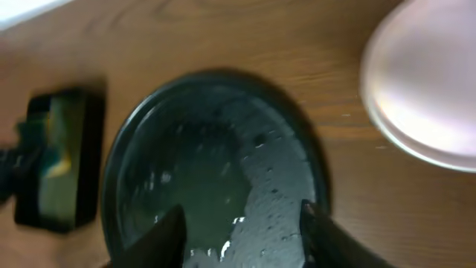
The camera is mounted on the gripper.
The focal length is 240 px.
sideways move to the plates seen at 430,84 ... Right: 20.2 cm.
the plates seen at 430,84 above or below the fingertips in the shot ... Above.
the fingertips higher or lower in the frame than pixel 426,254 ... Higher.
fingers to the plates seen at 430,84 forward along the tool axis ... 17.9 cm.
